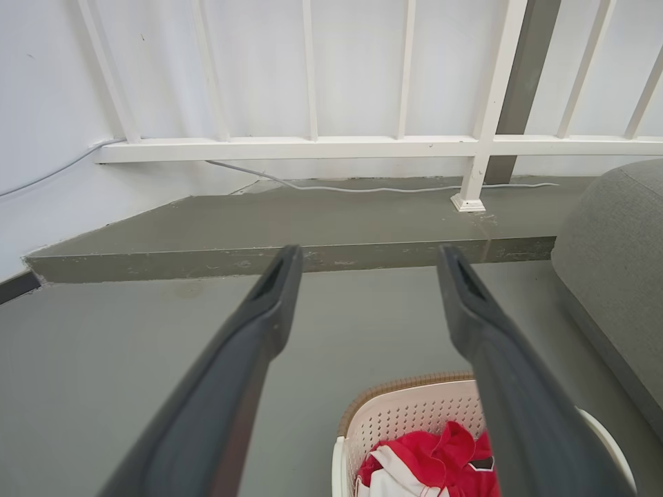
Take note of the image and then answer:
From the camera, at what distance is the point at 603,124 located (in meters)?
0.880

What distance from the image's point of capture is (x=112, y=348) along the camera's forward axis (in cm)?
62.2

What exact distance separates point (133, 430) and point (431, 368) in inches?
18.23

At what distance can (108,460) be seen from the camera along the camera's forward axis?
0.474 m

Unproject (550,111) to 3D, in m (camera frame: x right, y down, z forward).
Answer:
(0.607, -0.381, 0.870)

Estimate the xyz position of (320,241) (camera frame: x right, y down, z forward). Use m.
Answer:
(-0.024, -0.016, 0.735)

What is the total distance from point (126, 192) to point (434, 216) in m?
0.721

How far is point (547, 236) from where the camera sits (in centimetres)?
72.7

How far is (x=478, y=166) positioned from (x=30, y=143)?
35.63 inches

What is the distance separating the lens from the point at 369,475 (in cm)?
41.6

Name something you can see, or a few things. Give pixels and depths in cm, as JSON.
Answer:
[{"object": "laundry basket", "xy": [400, 417], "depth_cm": 42.1}, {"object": "white railing", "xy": [358, 145], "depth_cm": 71.8}]

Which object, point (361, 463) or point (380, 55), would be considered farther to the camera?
point (380, 55)

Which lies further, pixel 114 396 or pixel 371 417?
pixel 114 396

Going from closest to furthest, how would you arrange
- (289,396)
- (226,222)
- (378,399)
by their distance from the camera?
(378,399) → (289,396) → (226,222)

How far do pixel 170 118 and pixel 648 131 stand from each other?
1228 mm

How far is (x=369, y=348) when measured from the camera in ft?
1.975

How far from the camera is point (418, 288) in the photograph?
712 mm

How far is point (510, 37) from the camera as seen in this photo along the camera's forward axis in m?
0.600
